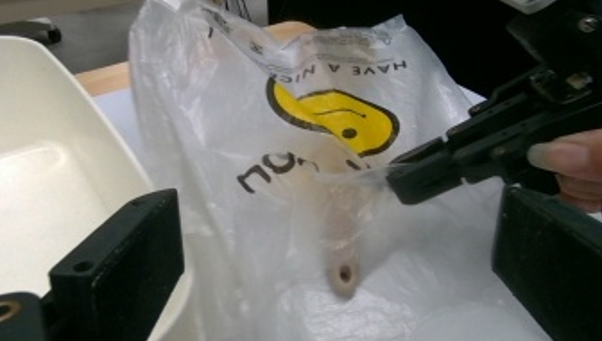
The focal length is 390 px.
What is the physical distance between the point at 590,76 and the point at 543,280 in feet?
0.514

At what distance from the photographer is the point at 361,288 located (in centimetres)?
25.3

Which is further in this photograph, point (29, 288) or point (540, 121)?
point (29, 288)

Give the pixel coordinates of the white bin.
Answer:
(15, 185)

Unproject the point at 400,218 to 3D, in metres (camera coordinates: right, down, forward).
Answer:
(0.072, 0.034, 0.281)

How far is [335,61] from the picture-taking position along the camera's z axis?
39.5 cm

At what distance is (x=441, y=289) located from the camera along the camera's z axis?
0.257 meters

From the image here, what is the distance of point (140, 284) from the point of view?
0.077m

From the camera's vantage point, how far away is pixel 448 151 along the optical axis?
0.754ft

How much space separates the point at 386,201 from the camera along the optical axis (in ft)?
0.898

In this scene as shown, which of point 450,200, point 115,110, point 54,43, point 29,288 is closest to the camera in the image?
point 29,288

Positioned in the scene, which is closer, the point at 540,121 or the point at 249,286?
the point at 540,121

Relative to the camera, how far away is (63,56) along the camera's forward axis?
1.704 m

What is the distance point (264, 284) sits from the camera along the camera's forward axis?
246 mm

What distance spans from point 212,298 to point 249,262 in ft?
0.106

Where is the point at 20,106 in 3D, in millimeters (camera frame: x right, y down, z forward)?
(-218, -49, 299)

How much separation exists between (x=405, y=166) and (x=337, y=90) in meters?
0.145

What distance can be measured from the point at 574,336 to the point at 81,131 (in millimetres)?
284
